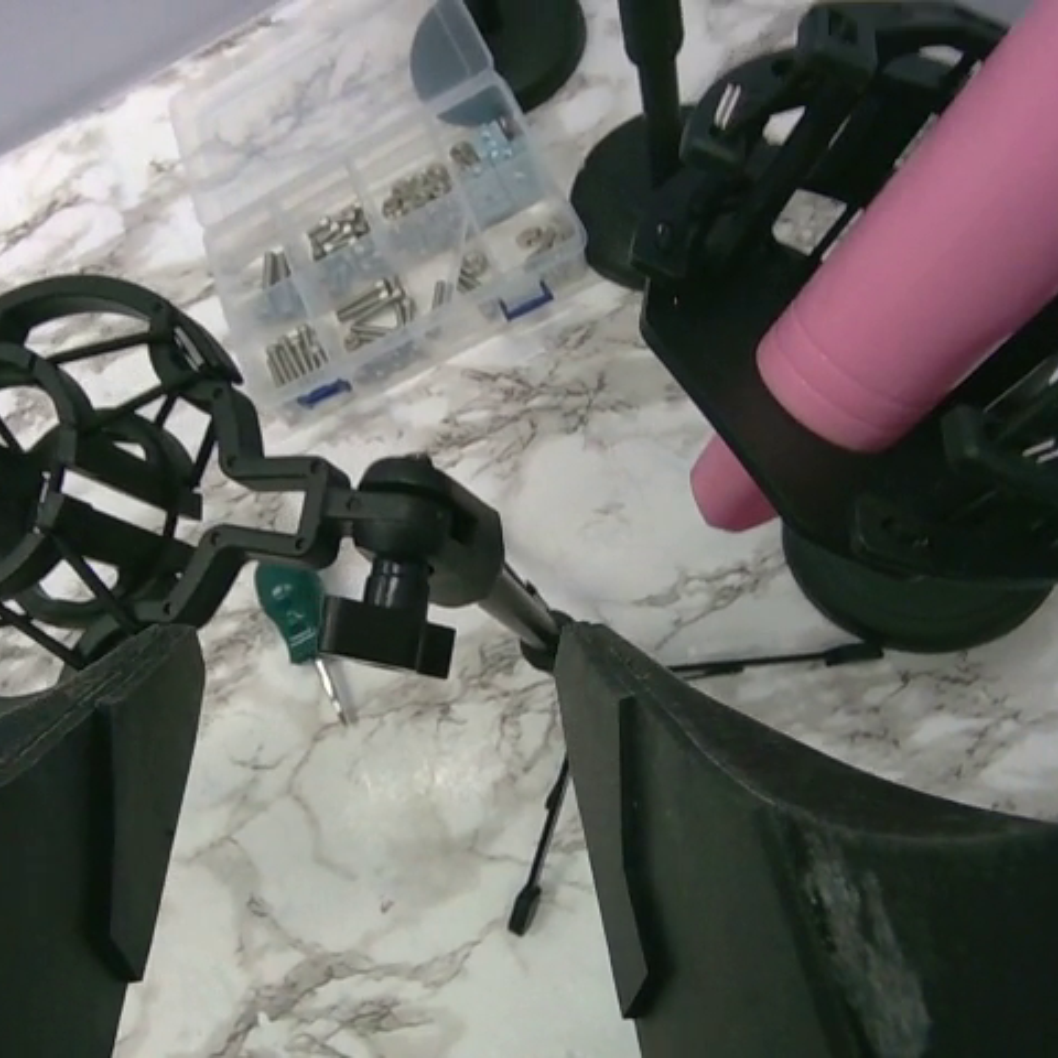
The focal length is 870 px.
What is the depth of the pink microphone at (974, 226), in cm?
13.3
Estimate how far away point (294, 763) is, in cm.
45.0
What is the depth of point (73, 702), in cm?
10.6
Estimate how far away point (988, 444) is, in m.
0.115
